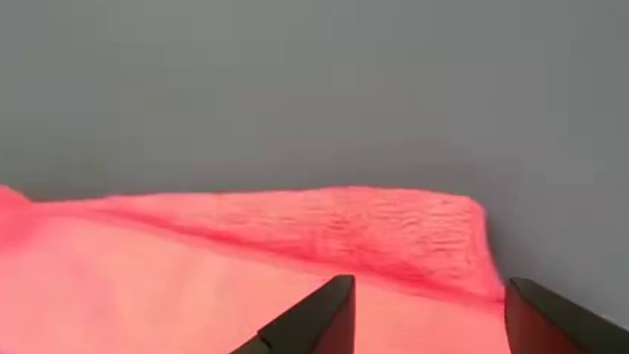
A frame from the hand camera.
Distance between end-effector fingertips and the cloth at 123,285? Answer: The gap is 18.1 centimeters.
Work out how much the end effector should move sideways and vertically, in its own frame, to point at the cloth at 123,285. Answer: The gripper should go 13.6 centimeters left and 5.6 centimeters down.
